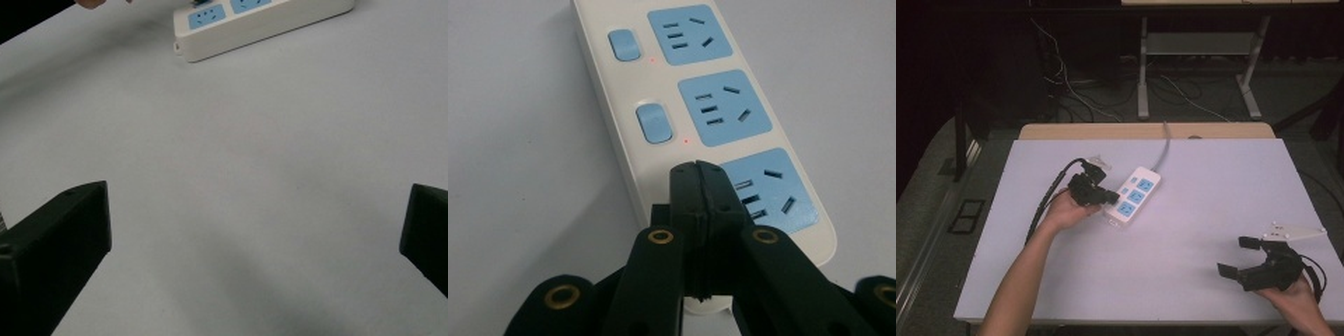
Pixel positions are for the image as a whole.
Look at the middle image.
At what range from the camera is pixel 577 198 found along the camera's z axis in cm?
13.8

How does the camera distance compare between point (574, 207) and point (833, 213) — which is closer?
point (574, 207)

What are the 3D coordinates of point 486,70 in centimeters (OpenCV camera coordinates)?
(-9.5, -5.0, 15.3)

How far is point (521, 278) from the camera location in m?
0.122

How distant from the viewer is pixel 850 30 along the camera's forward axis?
8.48 inches

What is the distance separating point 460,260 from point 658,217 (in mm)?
92

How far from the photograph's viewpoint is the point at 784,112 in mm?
178

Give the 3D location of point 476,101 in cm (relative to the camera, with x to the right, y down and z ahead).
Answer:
(-9.6, -3.3, 14.6)

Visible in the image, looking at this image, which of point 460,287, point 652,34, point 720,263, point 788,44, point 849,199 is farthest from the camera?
point 788,44

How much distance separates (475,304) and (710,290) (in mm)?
96

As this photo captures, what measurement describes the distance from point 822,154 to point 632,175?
0.371ft

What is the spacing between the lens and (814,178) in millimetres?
165

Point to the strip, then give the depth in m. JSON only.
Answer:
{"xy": [596, 72], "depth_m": 0.137}

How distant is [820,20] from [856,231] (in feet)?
0.485

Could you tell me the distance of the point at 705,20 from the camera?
15.2cm

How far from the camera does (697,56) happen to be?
14.3 centimetres

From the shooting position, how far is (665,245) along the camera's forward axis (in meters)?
0.069

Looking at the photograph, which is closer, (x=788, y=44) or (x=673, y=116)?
(x=673, y=116)
